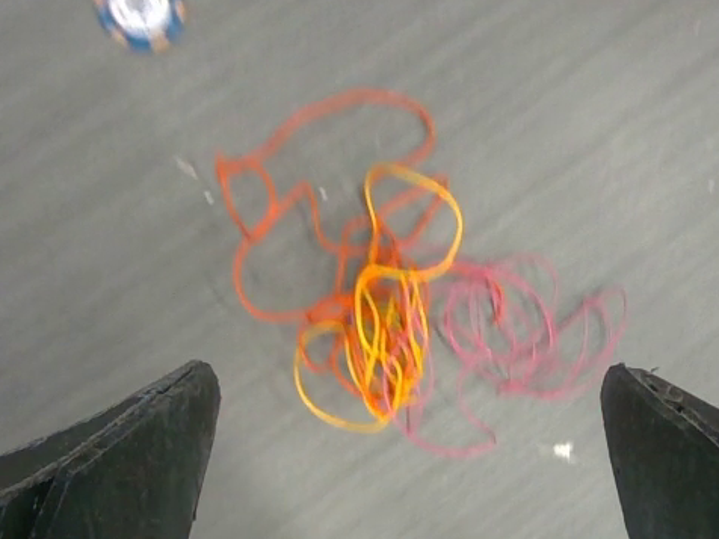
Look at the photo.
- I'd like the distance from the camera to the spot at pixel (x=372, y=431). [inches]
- Its depth is about 13.4 in.
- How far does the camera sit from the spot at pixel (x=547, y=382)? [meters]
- Depth: 0.343 m.
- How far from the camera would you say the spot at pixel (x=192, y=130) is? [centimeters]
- Estimated at 33.1 cm.
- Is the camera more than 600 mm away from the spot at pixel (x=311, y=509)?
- Nope.
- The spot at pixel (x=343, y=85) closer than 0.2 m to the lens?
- Nope.
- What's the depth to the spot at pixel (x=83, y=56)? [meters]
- Estimated at 0.327 m.
